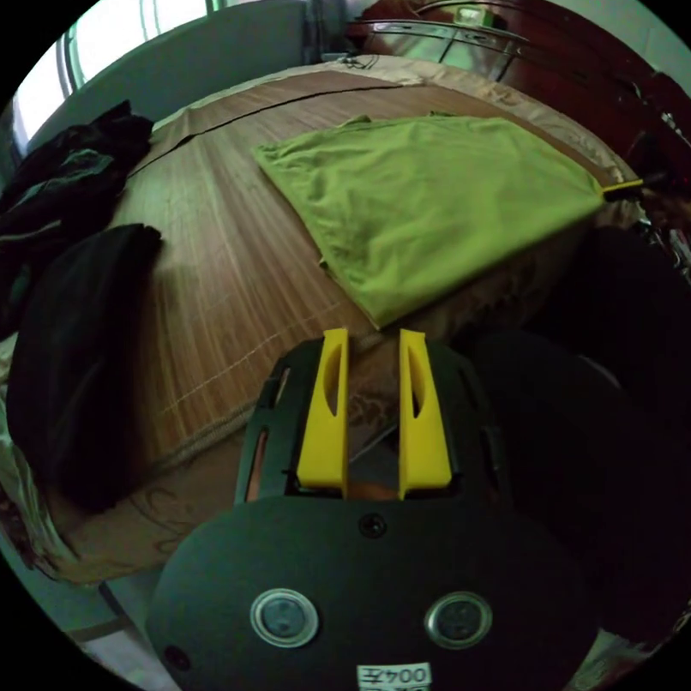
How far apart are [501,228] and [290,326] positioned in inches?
11.14

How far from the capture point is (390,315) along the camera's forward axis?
21.1 centimetres

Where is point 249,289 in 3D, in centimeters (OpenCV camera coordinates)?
(-10.8, -6.1, 25.3)

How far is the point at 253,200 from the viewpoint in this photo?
324mm

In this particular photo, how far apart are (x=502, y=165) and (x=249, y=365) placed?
0.539 metres

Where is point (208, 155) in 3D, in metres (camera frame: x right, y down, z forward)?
(-0.352, -0.457, 0.430)

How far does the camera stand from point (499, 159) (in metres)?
0.329

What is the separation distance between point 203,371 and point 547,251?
1.565ft

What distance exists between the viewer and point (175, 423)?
0.670 ft

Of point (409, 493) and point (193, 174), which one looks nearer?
point (409, 493)

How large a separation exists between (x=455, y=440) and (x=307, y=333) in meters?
0.177

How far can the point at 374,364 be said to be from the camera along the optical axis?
0.693ft

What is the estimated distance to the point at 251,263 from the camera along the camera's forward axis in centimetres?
26.9

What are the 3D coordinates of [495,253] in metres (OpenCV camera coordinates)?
(0.168, -0.105, 0.228)

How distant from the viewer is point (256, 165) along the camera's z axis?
14.78 inches

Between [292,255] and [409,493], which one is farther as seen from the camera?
[292,255]

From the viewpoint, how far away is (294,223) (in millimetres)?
292

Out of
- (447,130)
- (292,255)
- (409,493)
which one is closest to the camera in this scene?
(409,493)

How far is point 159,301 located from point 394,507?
1.146 ft

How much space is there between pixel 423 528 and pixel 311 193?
1.139ft

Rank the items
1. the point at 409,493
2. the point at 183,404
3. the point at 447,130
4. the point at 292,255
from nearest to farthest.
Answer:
the point at 409,493 < the point at 183,404 < the point at 292,255 < the point at 447,130

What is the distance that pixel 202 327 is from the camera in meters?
0.242

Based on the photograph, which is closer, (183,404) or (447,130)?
(183,404)
